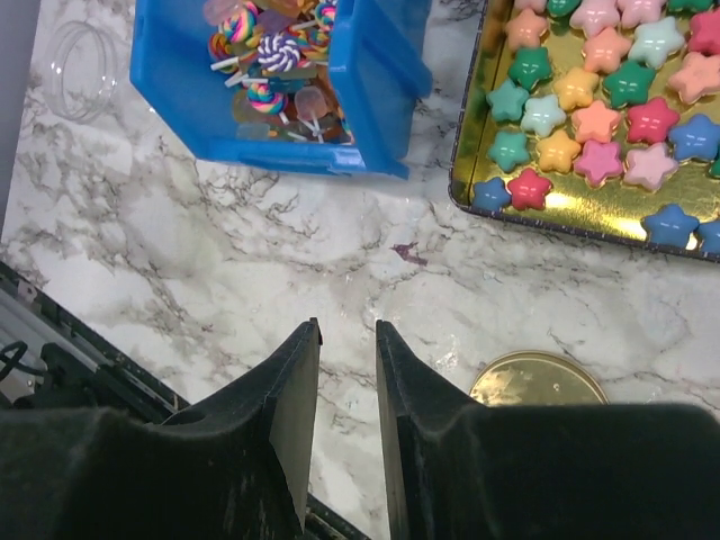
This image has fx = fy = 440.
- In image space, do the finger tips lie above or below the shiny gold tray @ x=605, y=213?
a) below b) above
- a)
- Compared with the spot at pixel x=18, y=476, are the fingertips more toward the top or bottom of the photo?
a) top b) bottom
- a)
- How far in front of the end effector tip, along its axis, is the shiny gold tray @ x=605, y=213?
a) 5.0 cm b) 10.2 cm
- b)
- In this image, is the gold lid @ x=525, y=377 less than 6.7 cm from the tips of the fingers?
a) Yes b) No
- b)
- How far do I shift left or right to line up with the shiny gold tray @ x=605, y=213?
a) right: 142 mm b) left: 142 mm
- a)
